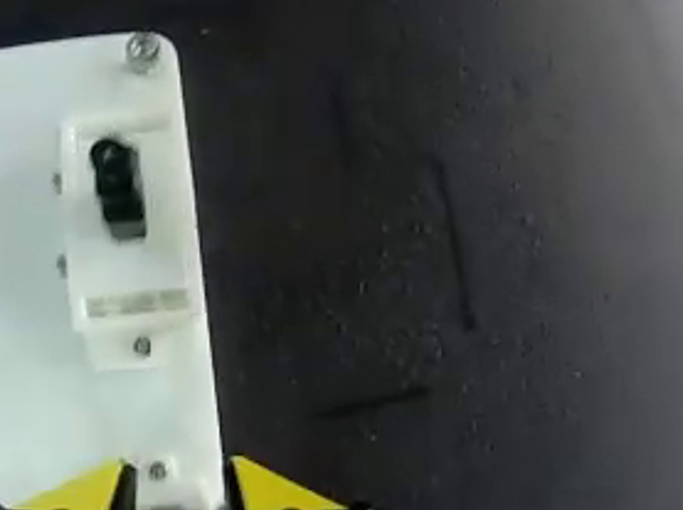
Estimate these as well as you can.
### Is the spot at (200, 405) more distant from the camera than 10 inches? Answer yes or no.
no

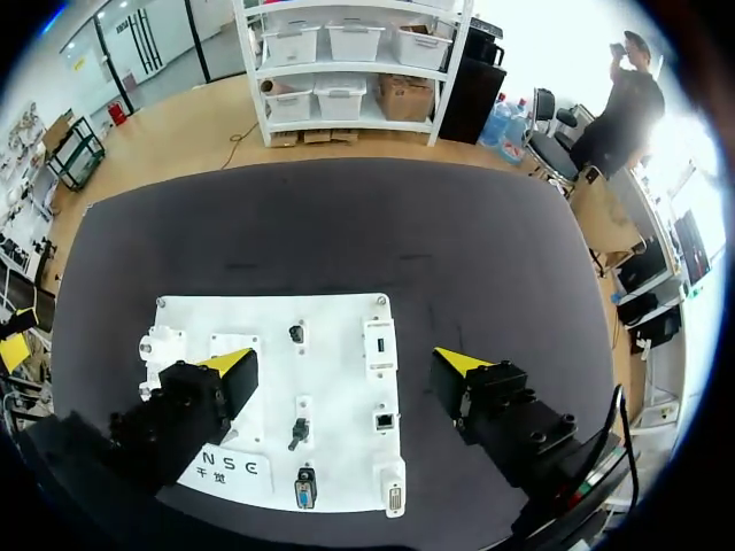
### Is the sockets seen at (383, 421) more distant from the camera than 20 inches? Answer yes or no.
no

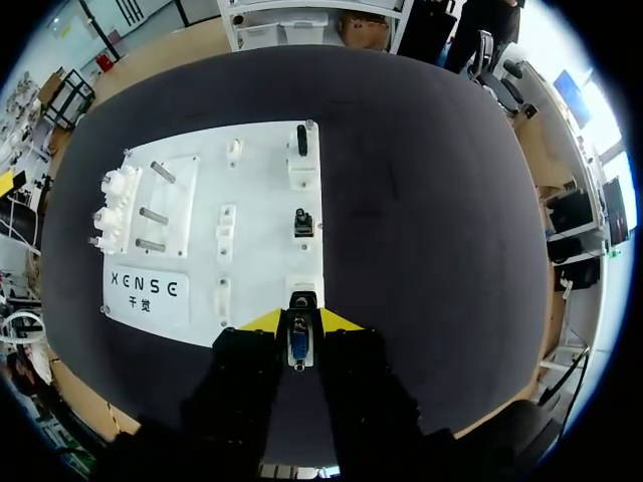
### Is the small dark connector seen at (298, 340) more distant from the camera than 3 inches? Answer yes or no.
yes

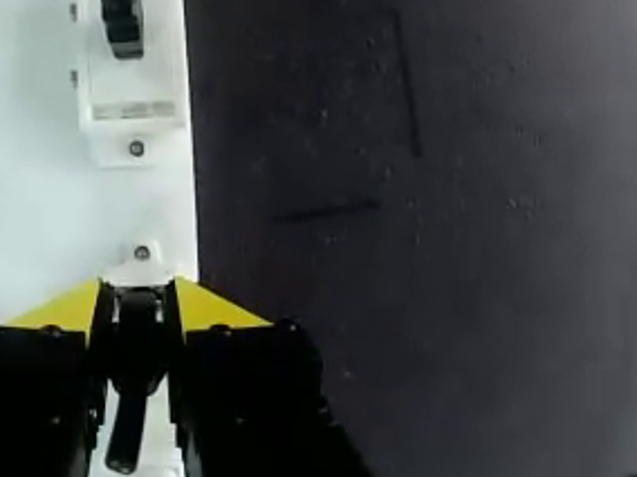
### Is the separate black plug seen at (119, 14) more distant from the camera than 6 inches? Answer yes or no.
no

